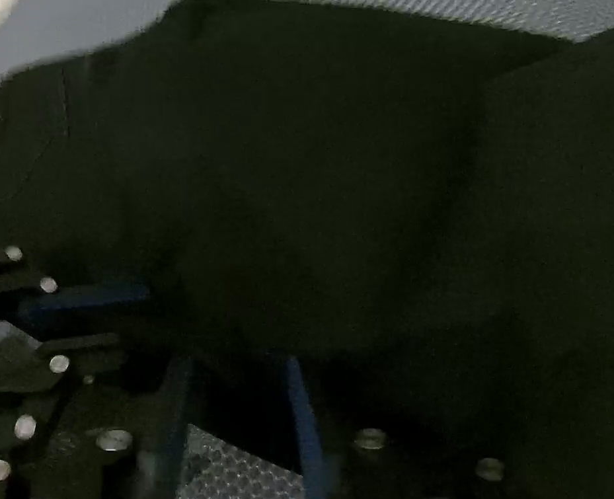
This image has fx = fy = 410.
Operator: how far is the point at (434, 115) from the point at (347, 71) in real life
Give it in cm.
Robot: The distance separating the point at (347, 71) and the point at (434, 115) is roughly 3.7 cm.
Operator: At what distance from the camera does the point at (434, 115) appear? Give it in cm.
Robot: From the viewpoint of this photo, the point at (434, 115) is 13.0 cm away.
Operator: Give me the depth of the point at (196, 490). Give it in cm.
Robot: In this image, the depth of the point at (196, 490) is roughly 13.9 cm.
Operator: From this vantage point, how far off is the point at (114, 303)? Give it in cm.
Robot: The camera sees the point at (114, 303) at a depth of 12.5 cm.
